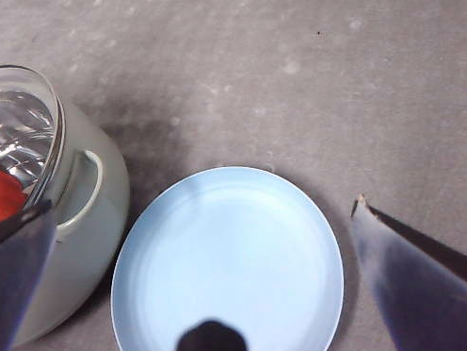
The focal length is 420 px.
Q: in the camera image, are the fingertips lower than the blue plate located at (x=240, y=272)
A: No.
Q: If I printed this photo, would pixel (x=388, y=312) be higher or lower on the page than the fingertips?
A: In the photo, pixel (x=388, y=312) appears lower than the fingertips.
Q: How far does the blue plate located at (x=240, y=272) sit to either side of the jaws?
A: Looks like 0.8 centimeters right.
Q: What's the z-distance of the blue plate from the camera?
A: Approximately 9.3 centimeters.
